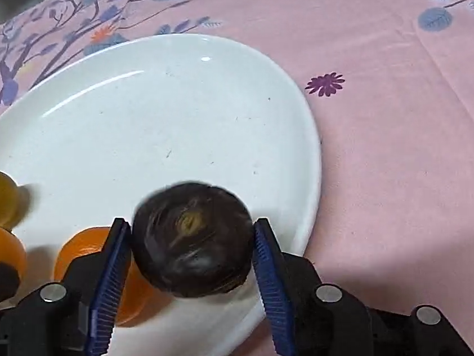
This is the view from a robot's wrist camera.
camera range to the dark wrinkled fruit at (x=192, y=247) (centimetres) = 11
the dark wrinkled fruit at (x=192, y=247)_width (centimetres) = 4
